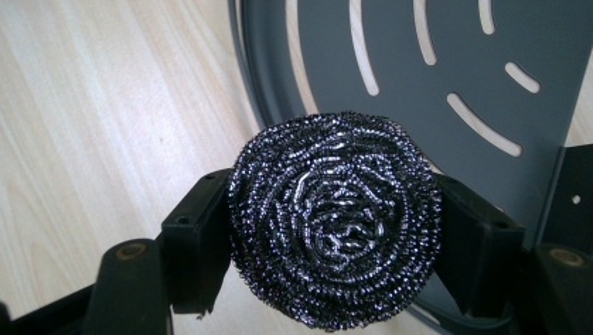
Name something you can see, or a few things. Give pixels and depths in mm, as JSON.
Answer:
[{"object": "steel scourer", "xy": [336, 215], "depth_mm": 73}, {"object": "slotted tray", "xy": [447, 61], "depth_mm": 191}]

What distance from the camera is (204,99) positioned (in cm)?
19.5

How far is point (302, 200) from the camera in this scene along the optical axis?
7.4 cm

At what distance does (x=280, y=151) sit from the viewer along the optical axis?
0.247 feet

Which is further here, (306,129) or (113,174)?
(113,174)

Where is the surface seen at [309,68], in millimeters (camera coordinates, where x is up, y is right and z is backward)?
(62, 8, -193)

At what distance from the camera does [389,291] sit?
7.5cm

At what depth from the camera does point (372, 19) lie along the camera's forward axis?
0.19 meters

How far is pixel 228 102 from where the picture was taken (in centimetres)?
19.4

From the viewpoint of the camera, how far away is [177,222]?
0.07 metres

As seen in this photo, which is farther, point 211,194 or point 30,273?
point 30,273

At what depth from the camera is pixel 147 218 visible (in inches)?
7.63

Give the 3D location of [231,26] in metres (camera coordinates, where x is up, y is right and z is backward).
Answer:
(0.091, -0.042, -0.196)

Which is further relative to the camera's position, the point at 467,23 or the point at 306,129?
the point at 467,23

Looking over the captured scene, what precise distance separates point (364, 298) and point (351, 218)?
2.0cm

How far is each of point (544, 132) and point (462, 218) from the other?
164 mm

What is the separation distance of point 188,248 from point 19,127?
8.23 inches

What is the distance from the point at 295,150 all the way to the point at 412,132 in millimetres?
138
